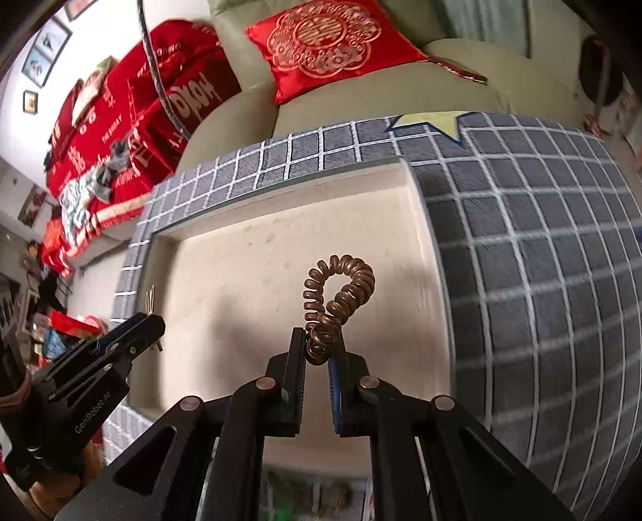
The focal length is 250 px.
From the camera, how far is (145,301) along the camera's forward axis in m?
0.23

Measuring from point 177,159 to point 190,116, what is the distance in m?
0.20

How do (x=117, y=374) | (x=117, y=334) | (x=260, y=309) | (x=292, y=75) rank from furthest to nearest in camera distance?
(x=292, y=75) > (x=260, y=309) > (x=117, y=334) > (x=117, y=374)

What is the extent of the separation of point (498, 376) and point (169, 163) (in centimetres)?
90.4

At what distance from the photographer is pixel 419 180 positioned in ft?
0.62

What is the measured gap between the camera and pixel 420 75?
0.37 m

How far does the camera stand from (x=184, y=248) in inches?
10.46

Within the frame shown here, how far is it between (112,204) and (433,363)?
1350 millimetres

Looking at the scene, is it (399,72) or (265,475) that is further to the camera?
(399,72)

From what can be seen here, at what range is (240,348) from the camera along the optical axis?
190mm

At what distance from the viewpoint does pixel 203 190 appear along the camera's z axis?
0.31m

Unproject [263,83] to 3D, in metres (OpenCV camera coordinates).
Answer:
(-0.182, -0.671, 0.667)

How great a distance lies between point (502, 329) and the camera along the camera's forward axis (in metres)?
0.13

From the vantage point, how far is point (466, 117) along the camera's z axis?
0.19 meters

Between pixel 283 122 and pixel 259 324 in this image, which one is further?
pixel 283 122

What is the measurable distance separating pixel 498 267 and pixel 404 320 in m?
0.08

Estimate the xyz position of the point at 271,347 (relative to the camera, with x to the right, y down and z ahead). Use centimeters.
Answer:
(-3.3, 5.6, 18.1)
